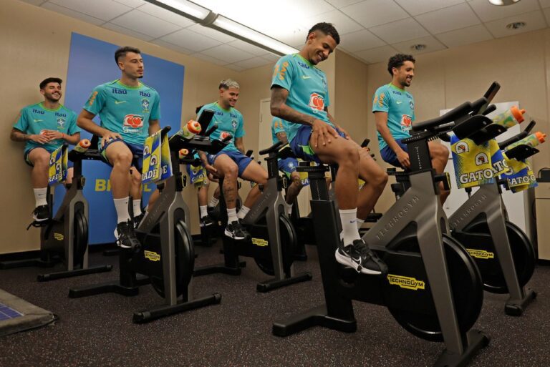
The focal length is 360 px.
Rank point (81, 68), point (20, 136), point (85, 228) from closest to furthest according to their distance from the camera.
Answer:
1. point (85, 228)
2. point (20, 136)
3. point (81, 68)

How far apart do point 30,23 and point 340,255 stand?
4.28 m

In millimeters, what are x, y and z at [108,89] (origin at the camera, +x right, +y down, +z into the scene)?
(-1237, -702, 2662)

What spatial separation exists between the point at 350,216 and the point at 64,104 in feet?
12.6

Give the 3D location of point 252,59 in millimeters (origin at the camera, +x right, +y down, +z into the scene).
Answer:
(-357, -1961, 5672)

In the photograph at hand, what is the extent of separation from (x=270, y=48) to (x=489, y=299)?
13.1 ft

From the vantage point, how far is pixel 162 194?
210cm

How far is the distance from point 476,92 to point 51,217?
208 inches

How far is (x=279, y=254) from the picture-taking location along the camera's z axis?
2635mm

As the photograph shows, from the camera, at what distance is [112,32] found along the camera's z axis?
460 cm

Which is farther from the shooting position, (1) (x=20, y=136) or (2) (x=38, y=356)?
(1) (x=20, y=136)

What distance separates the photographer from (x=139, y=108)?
275 cm

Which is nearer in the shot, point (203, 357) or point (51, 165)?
point (203, 357)

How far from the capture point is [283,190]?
4.37 metres

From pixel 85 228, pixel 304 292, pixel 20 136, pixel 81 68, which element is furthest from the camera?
pixel 81 68

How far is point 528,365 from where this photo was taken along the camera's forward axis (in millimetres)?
1307

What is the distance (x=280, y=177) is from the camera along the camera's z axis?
2.75 metres

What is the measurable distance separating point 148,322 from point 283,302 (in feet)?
2.54

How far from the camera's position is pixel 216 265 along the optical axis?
124 inches

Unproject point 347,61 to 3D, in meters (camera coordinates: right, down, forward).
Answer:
(1.12, -1.87, 5.50)

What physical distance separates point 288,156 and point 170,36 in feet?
9.74

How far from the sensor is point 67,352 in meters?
1.39

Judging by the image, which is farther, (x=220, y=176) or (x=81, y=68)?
(x=81, y=68)
